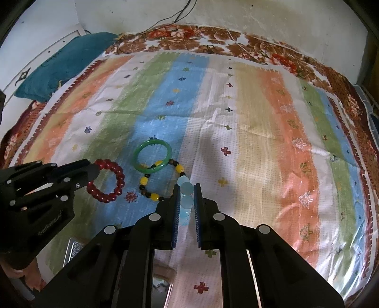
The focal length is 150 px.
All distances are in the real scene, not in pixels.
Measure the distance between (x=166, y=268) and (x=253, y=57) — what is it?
75.5 cm

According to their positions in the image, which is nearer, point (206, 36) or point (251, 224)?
point (251, 224)

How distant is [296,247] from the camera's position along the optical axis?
16.3 centimetres

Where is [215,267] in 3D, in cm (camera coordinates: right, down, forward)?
(3.7, 15.6, 15.7)

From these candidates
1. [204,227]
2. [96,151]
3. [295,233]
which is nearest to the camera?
[204,227]

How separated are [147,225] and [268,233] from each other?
0.07 meters

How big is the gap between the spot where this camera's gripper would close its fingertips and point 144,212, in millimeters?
117

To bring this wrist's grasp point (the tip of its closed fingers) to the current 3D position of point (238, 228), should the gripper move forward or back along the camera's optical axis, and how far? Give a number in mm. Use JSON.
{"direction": "back", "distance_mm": 61}

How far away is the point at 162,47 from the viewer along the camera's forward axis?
54.5 cm

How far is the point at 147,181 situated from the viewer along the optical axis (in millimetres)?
233

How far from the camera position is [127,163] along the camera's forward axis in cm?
25.3

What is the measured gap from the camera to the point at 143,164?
25.2 centimetres

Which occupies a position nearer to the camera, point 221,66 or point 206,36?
point 221,66

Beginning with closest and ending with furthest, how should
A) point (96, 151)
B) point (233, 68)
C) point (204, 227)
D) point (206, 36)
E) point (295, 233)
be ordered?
1. point (204, 227)
2. point (295, 233)
3. point (96, 151)
4. point (233, 68)
5. point (206, 36)

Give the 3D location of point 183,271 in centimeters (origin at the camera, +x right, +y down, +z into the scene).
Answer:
(-0.8, 16.5, 15.7)

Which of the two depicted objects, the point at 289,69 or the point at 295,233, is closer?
the point at 295,233

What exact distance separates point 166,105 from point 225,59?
1.164ft

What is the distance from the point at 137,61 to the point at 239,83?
0.40m

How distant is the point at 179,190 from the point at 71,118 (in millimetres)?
421

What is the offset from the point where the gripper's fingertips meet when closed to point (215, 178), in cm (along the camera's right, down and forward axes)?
(4.1, 0.2, 10.3)

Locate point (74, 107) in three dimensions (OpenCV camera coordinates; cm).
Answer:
(-37.3, -15.6, 34.8)

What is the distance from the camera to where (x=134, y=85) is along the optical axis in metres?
0.38

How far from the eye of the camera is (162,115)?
304 mm

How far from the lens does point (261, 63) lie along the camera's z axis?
0.48 m

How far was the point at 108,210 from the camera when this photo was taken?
203mm

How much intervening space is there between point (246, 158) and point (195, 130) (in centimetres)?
11.1

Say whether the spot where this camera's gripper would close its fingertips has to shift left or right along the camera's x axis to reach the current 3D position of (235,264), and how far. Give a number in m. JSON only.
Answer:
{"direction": "right", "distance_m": 0.018}
